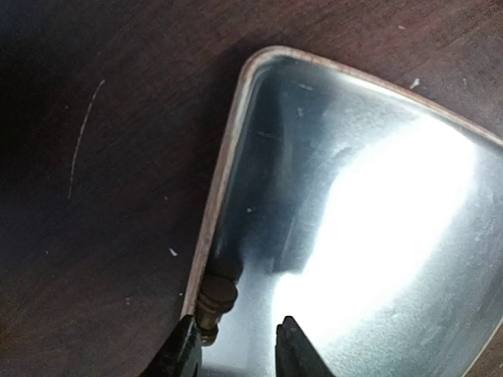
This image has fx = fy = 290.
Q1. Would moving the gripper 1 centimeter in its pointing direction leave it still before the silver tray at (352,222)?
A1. Yes.

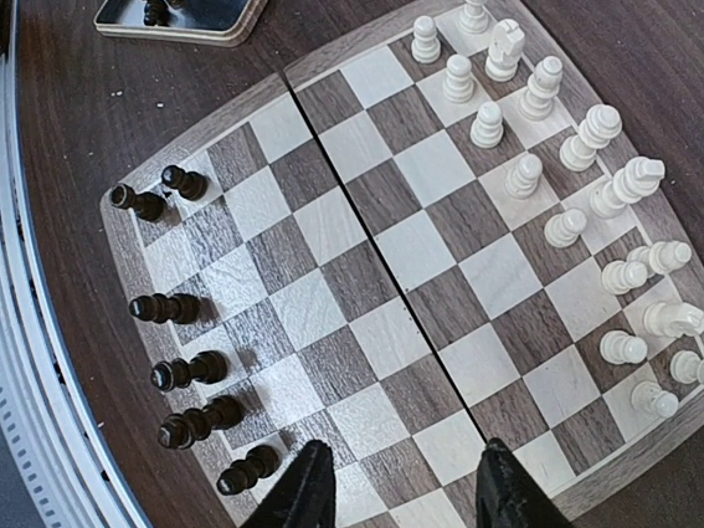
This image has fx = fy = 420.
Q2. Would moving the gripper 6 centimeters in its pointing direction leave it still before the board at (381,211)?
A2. Yes.

